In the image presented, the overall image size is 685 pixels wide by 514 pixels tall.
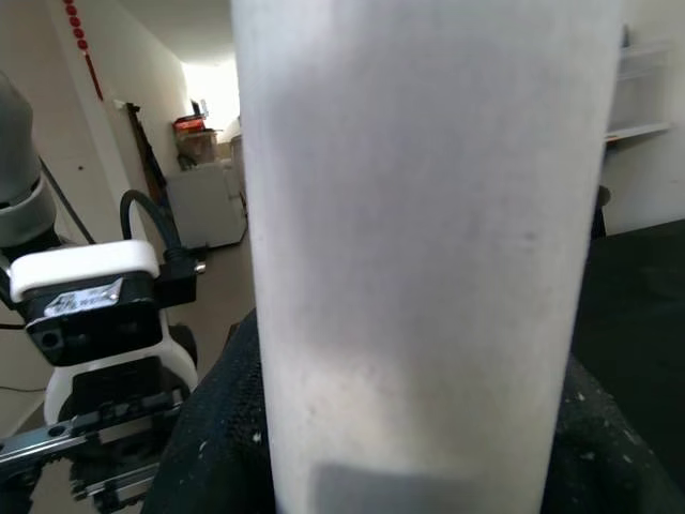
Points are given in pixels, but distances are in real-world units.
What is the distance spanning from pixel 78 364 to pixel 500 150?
0.554ft

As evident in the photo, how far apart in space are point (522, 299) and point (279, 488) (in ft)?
0.142

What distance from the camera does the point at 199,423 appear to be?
0.060 m

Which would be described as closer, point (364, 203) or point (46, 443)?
point (364, 203)

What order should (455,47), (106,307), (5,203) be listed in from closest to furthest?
(455,47), (106,307), (5,203)

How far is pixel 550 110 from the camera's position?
0.052 m

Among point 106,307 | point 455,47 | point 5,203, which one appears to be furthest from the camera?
point 5,203

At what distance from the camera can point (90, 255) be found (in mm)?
167

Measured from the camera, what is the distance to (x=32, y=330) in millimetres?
143

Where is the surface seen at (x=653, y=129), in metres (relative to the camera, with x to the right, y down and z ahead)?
(0.616, -0.245, 0.858)

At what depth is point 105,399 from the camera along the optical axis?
0.173 metres

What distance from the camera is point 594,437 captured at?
63mm

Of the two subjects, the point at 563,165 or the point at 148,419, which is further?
the point at 148,419

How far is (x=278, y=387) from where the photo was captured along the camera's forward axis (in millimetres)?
59

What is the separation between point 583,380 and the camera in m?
0.069

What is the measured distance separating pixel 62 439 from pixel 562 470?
0.191 metres

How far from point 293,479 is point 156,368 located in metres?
0.138

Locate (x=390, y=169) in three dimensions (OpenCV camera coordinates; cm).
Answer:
(0.6, -1.0, 5.3)

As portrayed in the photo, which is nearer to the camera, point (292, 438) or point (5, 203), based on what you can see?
point (292, 438)

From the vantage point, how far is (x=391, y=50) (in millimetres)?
50

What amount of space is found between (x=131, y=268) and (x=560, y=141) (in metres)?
0.159

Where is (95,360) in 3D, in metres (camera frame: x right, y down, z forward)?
(-0.095, 0.042, 0.167)

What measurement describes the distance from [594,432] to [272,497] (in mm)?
48
